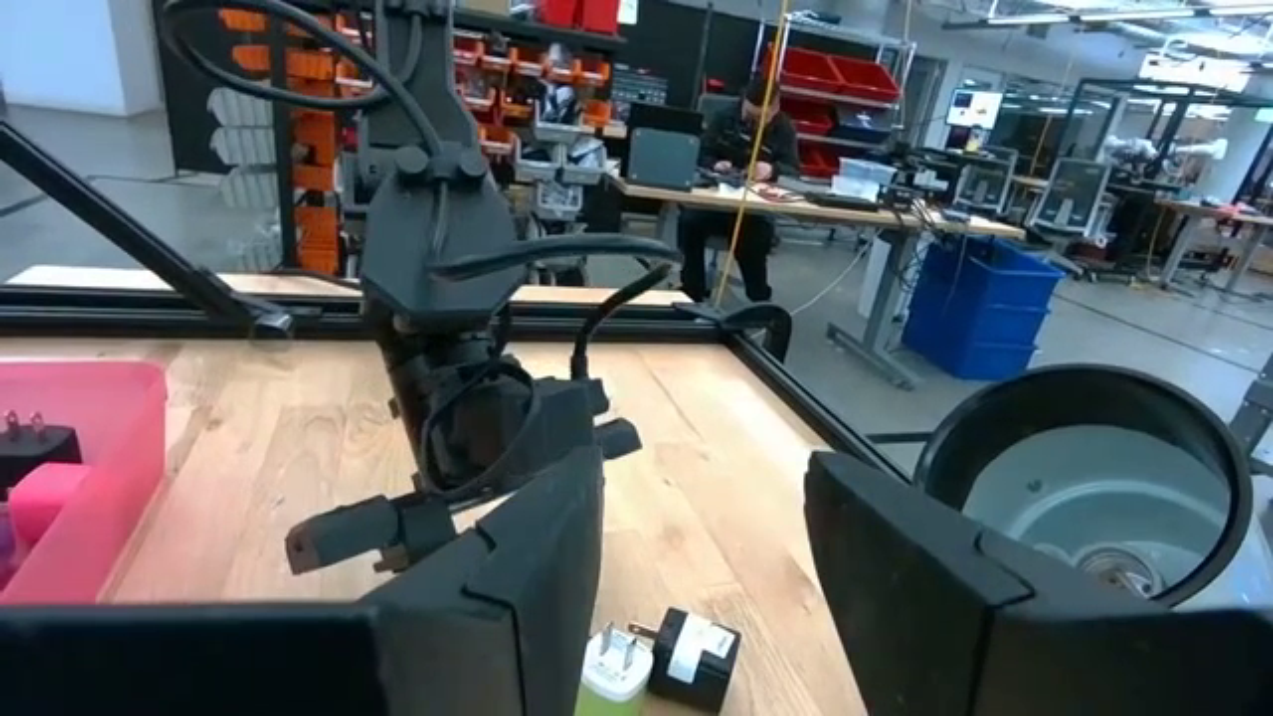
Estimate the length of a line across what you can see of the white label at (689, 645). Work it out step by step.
Real size ≈ 3.0 cm
Edge pixels: (678, 678), (700, 616)
Size in pixels = √((700 - 678)² + (678 - 616)²) = 66 px
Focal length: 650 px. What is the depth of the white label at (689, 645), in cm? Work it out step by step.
Depth = focal length · real size / size in pixels = 650 · 3.0 / 66 = 29.5 cm
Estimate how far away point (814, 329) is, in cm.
333.1
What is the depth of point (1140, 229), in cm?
501.4
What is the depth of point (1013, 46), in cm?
480.8
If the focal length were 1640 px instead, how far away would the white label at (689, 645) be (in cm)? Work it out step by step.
Depth = focal length · real size / size in pixels = 1640 · 3.0 / 66 = 74.5 cm
